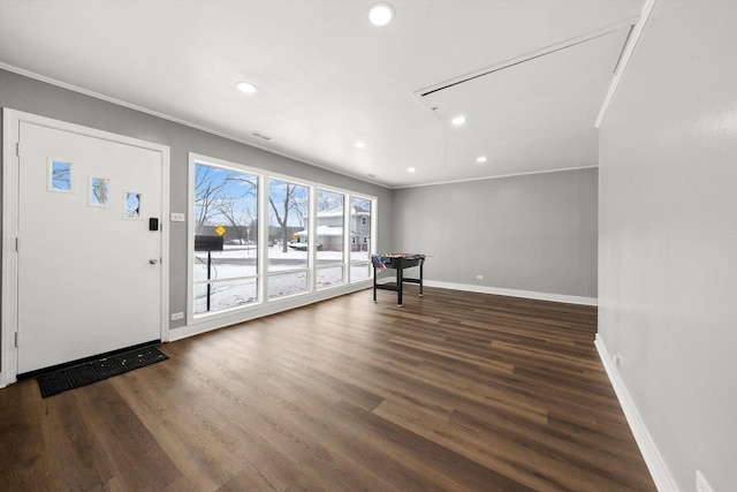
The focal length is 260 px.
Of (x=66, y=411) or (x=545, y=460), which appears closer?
(x=545, y=460)

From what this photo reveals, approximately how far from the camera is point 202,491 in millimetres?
1331

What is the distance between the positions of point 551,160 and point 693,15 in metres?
4.27

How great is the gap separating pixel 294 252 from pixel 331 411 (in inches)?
140

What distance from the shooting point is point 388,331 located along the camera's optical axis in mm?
3648

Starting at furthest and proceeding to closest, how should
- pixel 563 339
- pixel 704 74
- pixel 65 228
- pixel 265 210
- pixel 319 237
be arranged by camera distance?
pixel 319 237
pixel 265 210
pixel 563 339
pixel 65 228
pixel 704 74

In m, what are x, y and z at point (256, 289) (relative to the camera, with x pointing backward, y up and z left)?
(-4.39, -0.73, 1.87)

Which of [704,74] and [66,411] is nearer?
[704,74]

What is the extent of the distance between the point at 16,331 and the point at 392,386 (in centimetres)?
334

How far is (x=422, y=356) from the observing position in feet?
9.43

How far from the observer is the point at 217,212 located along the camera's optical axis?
12.9 ft

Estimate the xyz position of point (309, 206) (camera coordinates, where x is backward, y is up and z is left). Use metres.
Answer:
(-5.23, 0.78, 1.18)

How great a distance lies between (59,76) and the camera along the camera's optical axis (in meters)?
2.41

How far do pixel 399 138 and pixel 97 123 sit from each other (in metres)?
3.45

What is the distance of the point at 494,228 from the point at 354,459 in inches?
229

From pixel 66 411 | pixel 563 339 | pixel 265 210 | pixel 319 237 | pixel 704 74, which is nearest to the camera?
pixel 704 74

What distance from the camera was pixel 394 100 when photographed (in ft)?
9.03

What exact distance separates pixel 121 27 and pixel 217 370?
9.27ft

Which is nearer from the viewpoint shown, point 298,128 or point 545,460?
point 545,460

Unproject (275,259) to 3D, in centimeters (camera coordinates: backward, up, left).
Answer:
(-461, -24, 162)

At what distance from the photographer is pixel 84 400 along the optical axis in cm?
207

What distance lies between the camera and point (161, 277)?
320cm

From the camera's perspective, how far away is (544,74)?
2.27 m
